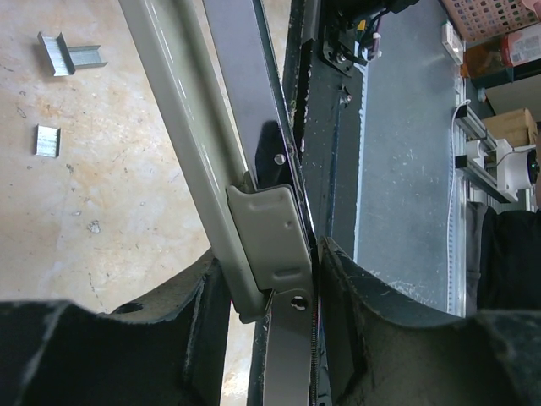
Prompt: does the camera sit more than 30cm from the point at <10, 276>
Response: no

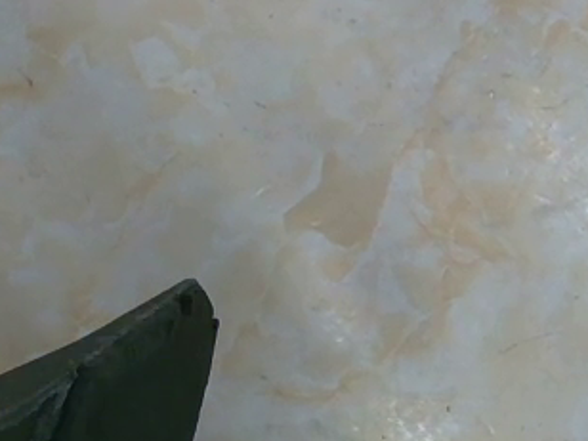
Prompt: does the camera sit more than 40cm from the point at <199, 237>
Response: no

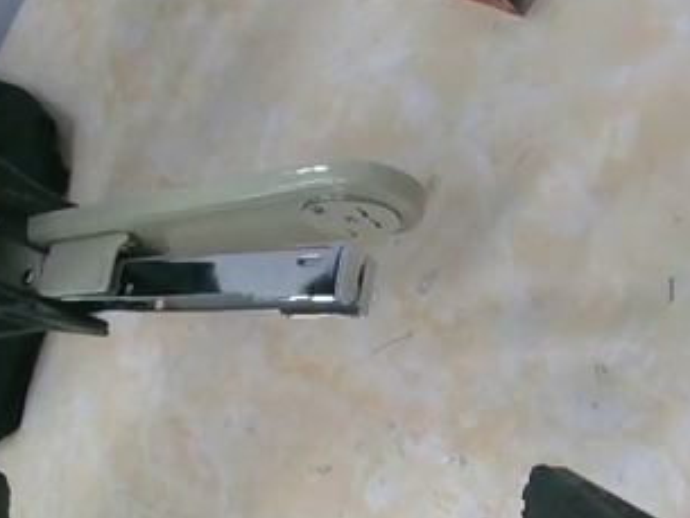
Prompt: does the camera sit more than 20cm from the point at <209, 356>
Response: yes

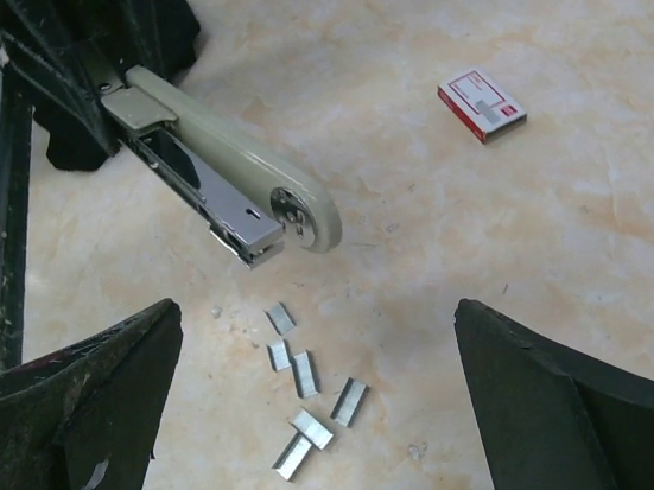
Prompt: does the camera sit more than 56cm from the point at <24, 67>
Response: no

